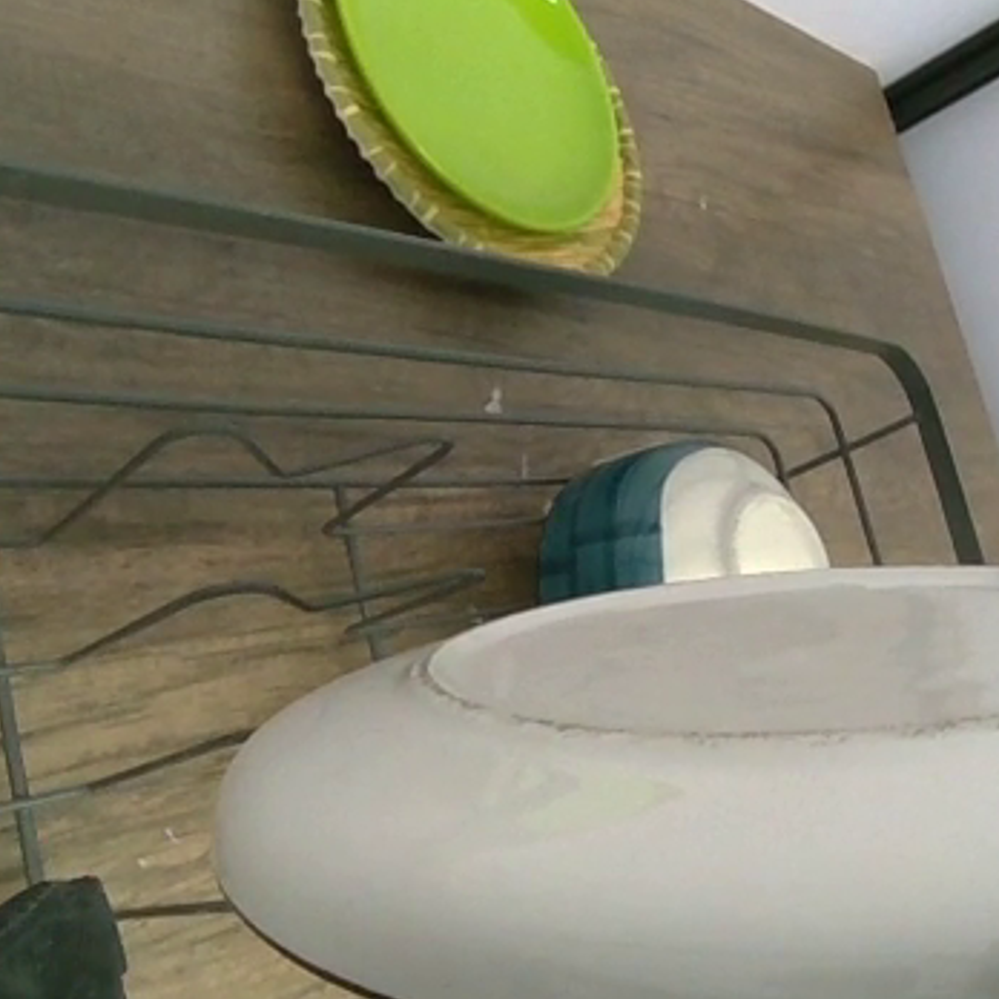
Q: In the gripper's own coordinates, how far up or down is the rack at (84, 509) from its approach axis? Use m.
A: 0.048 metres down
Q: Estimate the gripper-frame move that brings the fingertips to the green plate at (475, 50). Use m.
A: 0.038 metres to the left, 0.058 metres up, 0.425 metres forward
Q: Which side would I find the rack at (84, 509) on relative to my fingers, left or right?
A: left
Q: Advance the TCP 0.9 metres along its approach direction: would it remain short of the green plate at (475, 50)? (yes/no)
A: no
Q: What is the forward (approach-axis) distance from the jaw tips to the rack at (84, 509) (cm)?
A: 20.2 centimetres
